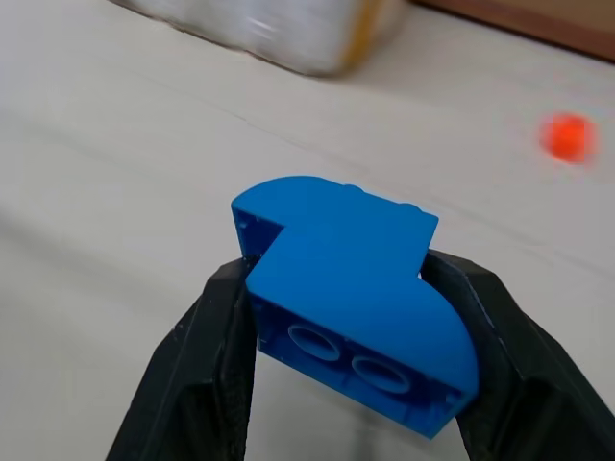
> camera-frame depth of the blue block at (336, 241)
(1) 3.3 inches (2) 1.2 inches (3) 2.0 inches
(1) 3.3 inches
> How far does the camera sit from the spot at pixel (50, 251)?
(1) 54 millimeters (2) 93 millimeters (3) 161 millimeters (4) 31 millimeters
(3) 161 millimeters
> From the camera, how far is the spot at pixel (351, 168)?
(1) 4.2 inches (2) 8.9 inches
(2) 8.9 inches
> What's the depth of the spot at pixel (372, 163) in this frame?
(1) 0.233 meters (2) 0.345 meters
(1) 0.233 meters
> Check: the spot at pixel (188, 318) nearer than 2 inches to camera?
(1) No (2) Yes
(1) No
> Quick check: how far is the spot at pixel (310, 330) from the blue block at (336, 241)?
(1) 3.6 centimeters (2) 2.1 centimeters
(2) 2.1 centimeters
